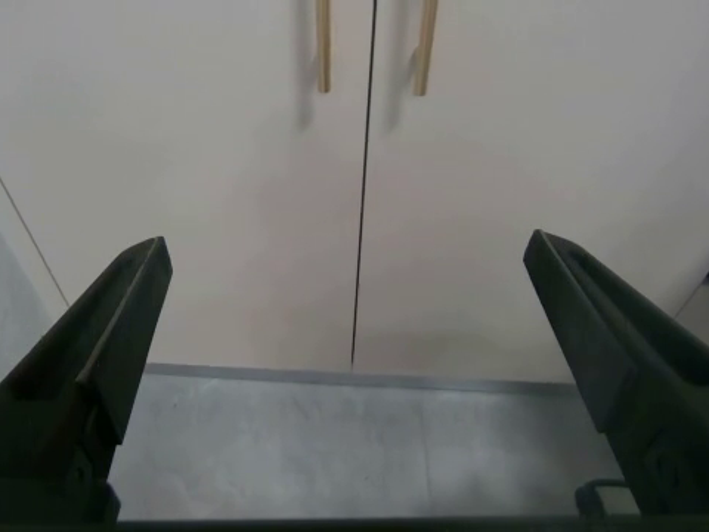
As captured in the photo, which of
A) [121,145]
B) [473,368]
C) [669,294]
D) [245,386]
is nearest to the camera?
[121,145]

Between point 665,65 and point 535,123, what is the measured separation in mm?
107

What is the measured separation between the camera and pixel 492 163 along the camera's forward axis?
0.497 m

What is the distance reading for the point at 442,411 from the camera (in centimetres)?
86.7

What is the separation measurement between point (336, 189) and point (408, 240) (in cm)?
10.9

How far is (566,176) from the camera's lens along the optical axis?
0.508 m

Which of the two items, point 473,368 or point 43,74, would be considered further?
point 473,368

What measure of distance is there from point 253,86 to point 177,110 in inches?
3.15

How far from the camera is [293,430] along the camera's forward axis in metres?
0.830

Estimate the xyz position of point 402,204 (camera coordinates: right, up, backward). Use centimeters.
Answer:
(5.1, 6.7, -53.6)

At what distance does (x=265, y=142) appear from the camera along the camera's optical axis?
0.482 meters

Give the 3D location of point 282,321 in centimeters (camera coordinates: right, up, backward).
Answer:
(-10.3, -7.8, -67.9)

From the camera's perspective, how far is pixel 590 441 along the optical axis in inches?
32.92

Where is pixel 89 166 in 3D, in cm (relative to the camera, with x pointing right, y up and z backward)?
(-28.8, 10.8, -50.1)

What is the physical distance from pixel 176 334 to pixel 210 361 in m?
0.075

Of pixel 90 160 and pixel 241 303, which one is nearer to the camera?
pixel 90 160

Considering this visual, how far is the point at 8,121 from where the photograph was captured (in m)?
0.466

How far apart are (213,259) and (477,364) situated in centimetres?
41.8

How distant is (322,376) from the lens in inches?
34.63

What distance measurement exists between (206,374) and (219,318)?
0.265m

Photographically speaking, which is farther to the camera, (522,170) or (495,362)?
(495,362)

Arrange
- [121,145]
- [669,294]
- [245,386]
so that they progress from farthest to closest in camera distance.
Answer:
1. [245,386]
2. [669,294]
3. [121,145]

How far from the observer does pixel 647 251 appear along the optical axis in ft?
1.894
